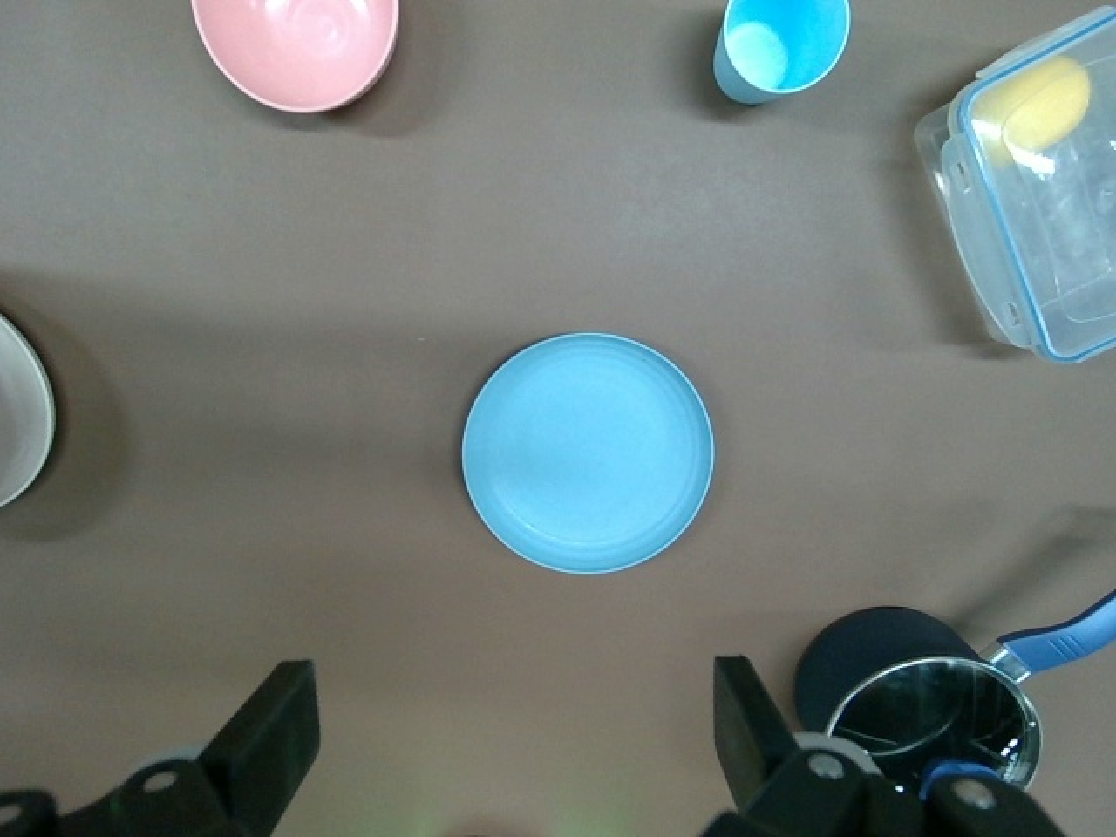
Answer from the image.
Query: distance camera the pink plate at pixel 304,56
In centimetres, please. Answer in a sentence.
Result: The camera is separated from the pink plate at pixel 304,56 by 48.9 centimeters.
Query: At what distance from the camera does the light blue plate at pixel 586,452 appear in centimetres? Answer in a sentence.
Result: From the lens, the light blue plate at pixel 586,452 is about 55.3 centimeters away.
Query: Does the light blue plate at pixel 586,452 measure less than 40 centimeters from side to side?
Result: Yes
